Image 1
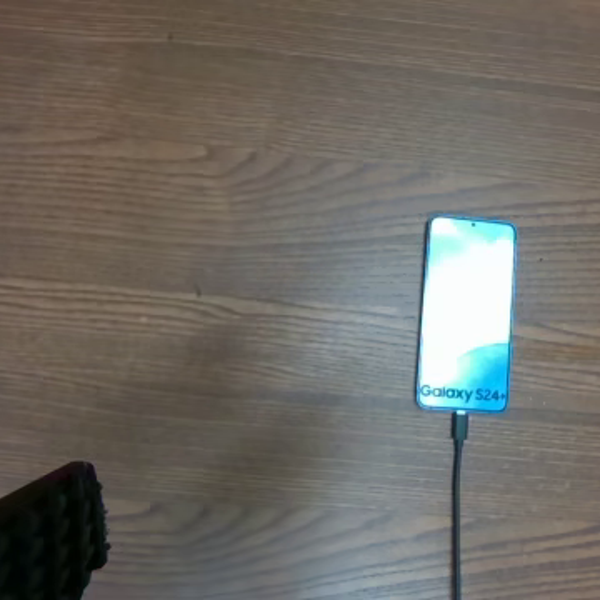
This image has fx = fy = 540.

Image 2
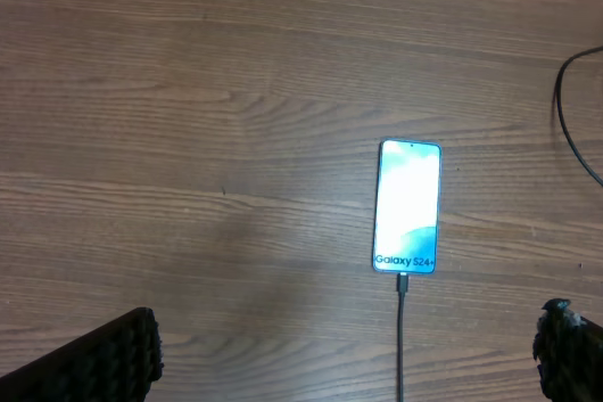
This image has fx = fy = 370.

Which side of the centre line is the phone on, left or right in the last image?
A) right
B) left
A
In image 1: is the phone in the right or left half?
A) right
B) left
A
